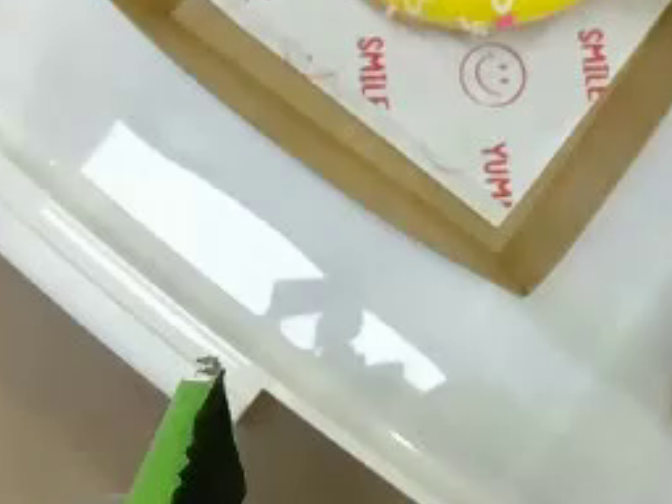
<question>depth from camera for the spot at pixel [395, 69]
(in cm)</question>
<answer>Close to 24.7 centimeters.</answer>
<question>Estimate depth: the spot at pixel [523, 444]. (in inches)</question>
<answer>That's 9.6 inches.</answer>
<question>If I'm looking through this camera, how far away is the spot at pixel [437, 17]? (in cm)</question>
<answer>The spot at pixel [437, 17] sits about 22.7 centimeters away.</answer>
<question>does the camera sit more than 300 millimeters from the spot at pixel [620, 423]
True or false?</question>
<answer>false</answer>
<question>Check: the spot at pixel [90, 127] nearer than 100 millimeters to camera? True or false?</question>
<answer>false</answer>
